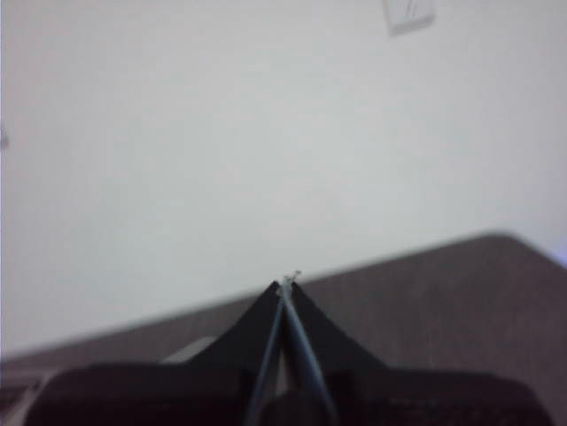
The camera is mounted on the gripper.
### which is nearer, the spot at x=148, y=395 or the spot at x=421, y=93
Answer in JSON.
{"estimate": "spot at x=148, y=395"}

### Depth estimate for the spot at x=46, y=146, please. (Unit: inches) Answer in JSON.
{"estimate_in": 31}

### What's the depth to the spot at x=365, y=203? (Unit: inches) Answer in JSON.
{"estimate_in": 34}

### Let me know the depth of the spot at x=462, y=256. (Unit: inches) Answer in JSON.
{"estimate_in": 33}

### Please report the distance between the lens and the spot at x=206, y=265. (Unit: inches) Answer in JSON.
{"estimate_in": 35}

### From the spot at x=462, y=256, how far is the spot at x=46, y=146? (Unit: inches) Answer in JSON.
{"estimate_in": 34}

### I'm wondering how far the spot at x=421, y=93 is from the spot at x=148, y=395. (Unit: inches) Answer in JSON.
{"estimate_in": 32}

